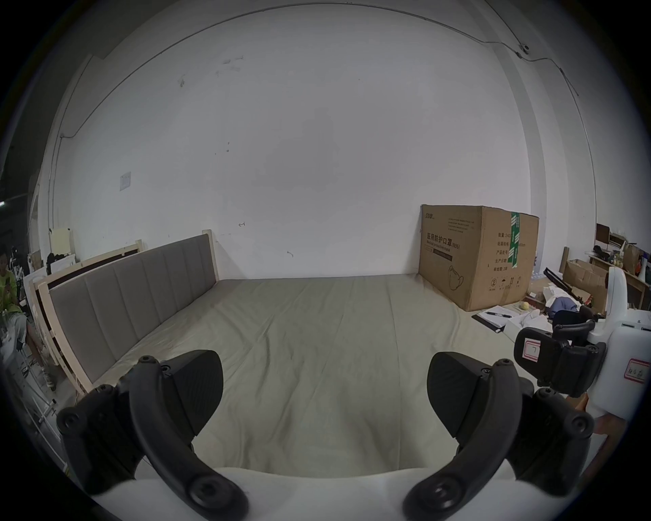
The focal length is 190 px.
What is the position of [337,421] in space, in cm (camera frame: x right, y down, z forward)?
(2.6, 36.4, 33.9)

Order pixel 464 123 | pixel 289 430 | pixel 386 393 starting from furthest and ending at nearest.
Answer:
pixel 464 123 → pixel 386 393 → pixel 289 430

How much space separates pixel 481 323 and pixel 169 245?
1573 mm

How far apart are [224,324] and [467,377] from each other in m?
0.870

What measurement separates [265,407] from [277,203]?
113.6 cm

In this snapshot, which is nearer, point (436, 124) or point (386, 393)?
point (386, 393)

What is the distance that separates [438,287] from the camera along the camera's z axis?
3.401ft

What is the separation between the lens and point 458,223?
0.818 metres

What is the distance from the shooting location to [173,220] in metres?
1.221

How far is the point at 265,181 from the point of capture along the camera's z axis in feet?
3.849

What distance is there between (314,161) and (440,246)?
3.105ft

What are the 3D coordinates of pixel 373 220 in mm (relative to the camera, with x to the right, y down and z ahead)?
(316, -271, 1246)

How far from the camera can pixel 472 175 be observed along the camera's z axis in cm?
112.3

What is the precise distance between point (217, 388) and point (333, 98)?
4.996ft

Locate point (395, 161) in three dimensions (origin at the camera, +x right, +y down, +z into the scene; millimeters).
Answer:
(473, -674, 1140)

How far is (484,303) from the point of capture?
0.732 m

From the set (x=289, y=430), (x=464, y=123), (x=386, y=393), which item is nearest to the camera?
(x=289, y=430)

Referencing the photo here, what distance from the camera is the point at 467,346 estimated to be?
20.62 inches

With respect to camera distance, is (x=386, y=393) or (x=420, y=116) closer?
(x=386, y=393)

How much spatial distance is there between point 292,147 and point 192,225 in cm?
94.0

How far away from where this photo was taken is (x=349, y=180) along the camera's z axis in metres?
1.179

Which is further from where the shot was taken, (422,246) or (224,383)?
(422,246)

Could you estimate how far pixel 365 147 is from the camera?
1116mm
